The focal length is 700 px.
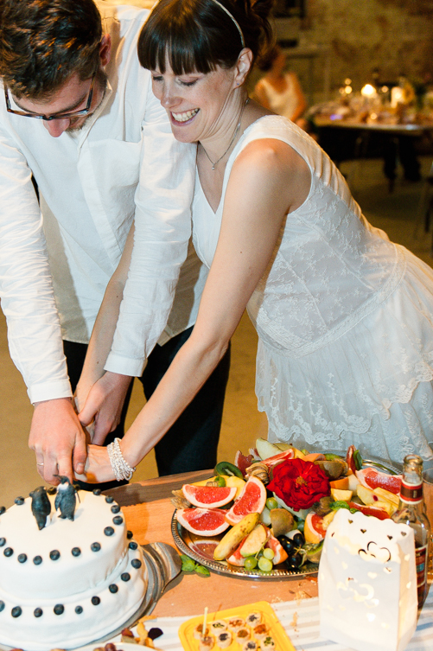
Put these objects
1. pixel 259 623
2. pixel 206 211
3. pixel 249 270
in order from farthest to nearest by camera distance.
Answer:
pixel 206 211, pixel 249 270, pixel 259 623

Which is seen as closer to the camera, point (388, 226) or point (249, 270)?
point (249, 270)

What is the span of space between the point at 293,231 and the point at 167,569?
0.80 meters

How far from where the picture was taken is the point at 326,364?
5.90 ft

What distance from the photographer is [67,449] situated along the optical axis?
149cm

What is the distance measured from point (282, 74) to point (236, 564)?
284 inches

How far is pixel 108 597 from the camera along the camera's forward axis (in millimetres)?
1109

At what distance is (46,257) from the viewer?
171cm

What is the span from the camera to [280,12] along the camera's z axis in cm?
1128

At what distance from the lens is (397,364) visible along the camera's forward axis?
68.6 inches

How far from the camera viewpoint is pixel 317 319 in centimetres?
175

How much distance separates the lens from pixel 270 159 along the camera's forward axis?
1450 millimetres

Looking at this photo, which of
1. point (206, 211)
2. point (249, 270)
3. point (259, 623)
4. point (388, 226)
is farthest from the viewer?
point (388, 226)

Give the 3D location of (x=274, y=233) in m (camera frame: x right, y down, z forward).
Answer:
(0.12, -0.19, 1.48)

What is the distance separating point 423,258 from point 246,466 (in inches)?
189

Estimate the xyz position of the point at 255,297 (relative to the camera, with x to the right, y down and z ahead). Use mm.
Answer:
(98, -70, 1780)

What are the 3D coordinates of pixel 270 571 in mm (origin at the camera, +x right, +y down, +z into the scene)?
(97, 437, 1239)

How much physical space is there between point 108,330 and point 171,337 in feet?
0.75

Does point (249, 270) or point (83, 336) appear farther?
point (83, 336)

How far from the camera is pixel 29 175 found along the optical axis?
67.8 inches

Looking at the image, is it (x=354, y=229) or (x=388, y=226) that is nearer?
(x=354, y=229)

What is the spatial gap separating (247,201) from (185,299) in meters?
0.62

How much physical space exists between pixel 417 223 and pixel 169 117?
5.39 meters
